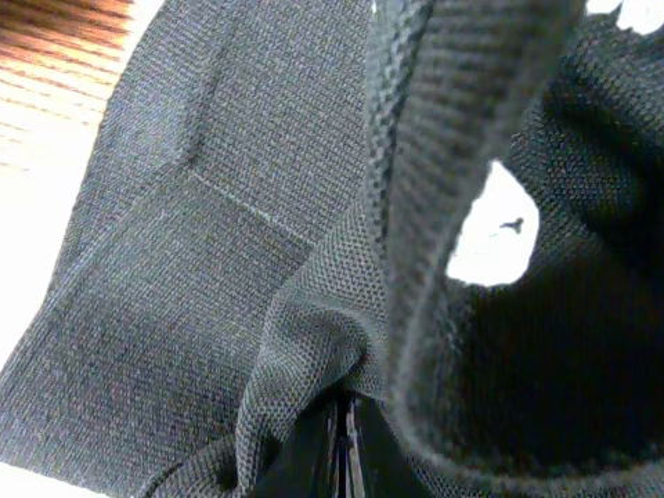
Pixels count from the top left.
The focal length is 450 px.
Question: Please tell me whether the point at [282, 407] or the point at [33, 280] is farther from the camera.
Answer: The point at [33, 280] is deeper.

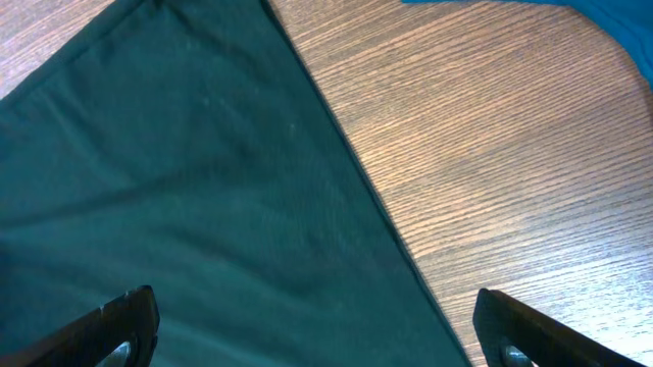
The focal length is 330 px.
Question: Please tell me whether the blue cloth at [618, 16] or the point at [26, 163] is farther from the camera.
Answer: The point at [26, 163] is deeper.

